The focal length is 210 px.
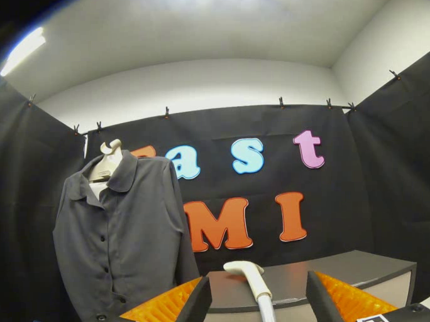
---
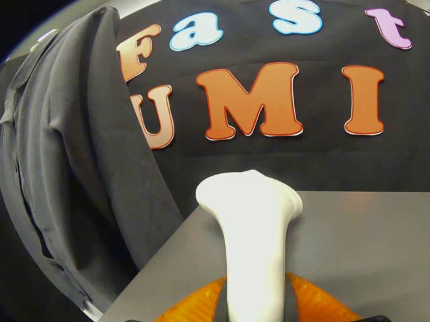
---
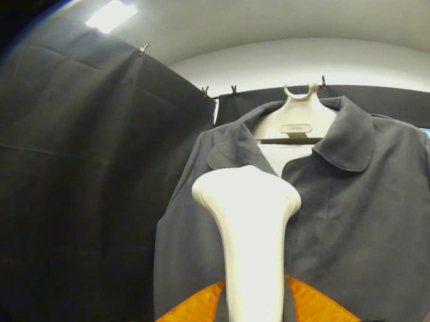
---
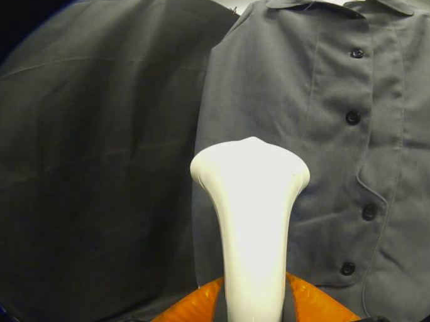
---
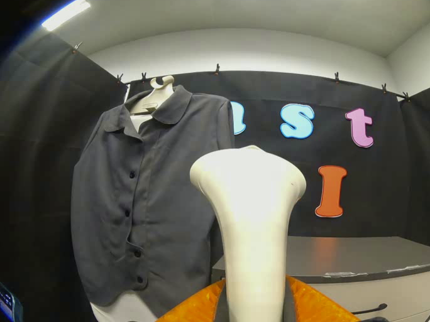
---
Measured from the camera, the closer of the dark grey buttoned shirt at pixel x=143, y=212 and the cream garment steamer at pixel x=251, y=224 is the cream garment steamer.
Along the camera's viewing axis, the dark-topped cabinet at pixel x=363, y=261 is 29.8 centimeters out.
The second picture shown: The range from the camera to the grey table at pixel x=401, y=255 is 14.6 centimeters.
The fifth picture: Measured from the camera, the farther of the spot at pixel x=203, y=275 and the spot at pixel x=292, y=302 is the spot at pixel x=203, y=275.
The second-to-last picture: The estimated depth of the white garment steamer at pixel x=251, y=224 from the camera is 11.7 centimeters.
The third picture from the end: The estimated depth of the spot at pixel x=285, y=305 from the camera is 7.9 centimeters.
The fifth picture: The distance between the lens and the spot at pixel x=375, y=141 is 96.1 centimeters.
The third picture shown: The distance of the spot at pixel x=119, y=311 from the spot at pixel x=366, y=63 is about 220.0 centimeters.
